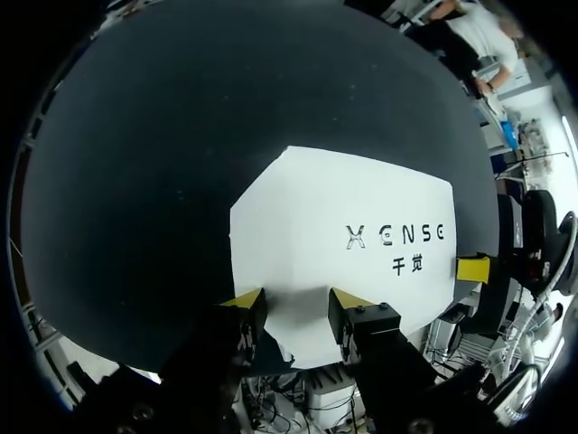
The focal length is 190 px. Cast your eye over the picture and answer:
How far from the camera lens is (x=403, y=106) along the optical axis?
21.2cm

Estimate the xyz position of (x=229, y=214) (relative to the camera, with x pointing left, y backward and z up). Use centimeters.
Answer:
(5.3, -14.4, 0.7)

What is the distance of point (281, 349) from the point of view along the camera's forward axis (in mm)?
149

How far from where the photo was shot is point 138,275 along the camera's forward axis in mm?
118

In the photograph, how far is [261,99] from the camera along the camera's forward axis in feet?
0.51

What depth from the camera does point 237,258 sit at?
14.1 cm

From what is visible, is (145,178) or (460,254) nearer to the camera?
(145,178)

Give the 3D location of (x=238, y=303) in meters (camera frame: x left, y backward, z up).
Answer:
(0.033, -0.097, -0.045)

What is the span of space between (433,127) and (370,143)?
174 mm

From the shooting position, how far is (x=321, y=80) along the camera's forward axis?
175 millimetres

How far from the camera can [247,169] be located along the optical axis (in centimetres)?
15.0

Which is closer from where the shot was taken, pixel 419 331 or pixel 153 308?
pixel 153 308

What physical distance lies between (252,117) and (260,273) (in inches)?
5.37

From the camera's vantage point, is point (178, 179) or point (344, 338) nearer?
point (344, 338)

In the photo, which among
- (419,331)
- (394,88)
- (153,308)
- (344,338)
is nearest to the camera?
(344,338)

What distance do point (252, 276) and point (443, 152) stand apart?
1.109ft

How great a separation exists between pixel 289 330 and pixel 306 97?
226mm

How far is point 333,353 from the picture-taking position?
0.15 m

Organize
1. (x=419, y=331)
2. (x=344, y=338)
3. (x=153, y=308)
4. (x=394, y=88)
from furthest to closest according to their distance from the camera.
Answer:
1. (x=419, y=331)
2. (x=394, y=88)
3. (x=153, y=308)
4. (x=344, y=338)

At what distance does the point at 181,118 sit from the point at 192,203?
85 millimetres

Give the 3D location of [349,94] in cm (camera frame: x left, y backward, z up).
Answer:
(-6.2, -18.4, 15.5)

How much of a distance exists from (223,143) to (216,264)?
0.10 metres

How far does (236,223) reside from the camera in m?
0.14
